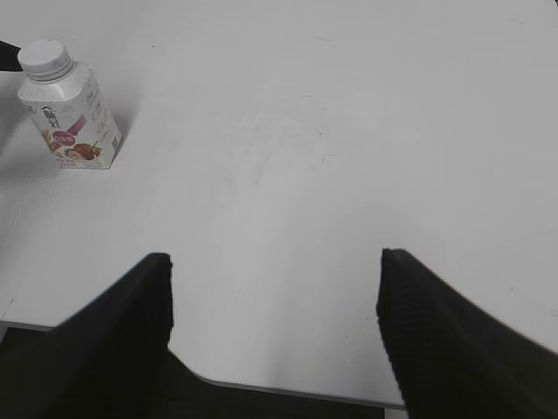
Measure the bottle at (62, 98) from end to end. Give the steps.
Actual size ≈ 12.6 cm
Edges: (34, 42), (97, 168)
Size in pixels = √((97 - 34)² + (168 - 42)²) = 141 px
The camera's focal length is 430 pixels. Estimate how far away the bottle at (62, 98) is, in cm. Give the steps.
Distance = focal length × actual size / size in pixels = 430 × 12.6 / 141 = 38.4 cm
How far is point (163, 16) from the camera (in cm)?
60.8
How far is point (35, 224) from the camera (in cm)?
40.5
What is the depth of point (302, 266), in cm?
37.2
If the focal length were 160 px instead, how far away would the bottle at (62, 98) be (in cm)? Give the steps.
Distance = focal length × actual size / size in pixels = 160 × 12.6 / 141 = 14.3 cm
